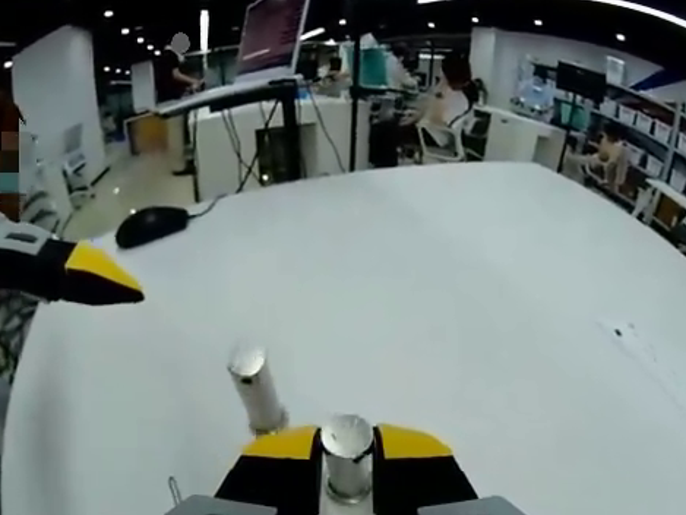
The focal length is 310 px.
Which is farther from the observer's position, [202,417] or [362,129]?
[362,129]

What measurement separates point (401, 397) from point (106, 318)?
27.4cm

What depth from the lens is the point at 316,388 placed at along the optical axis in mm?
188

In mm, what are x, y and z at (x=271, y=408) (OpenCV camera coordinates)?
(-38, 80, 148)

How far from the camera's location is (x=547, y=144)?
9.176ft

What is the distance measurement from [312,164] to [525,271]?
6.099ft

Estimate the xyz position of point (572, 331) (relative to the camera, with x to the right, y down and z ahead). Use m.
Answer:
(0.216, 0.063, 0.227)

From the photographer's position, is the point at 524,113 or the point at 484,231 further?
the point at 524,113

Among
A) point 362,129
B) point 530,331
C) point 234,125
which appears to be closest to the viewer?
point 530,331

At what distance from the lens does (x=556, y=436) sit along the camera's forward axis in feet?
0.475

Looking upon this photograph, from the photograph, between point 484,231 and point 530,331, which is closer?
point 530,331

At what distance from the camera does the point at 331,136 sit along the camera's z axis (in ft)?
6.217

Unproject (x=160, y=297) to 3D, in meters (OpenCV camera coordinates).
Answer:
(-0.175, 0.035, 0.258)

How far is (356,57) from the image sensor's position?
4.835ft

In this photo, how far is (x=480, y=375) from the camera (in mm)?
194

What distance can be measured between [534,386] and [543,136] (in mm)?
3634

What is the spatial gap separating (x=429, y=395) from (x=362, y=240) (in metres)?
0.200

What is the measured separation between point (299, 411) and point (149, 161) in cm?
460.2

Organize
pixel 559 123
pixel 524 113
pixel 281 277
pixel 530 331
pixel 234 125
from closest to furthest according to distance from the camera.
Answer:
pixel 530 331
pixel 281 277
pixel 234 125
pixel 559 123
pixel 524 113

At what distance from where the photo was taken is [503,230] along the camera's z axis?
0.387m

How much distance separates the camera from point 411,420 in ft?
0.548

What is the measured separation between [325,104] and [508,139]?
6.861ft

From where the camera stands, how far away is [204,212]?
411 mm
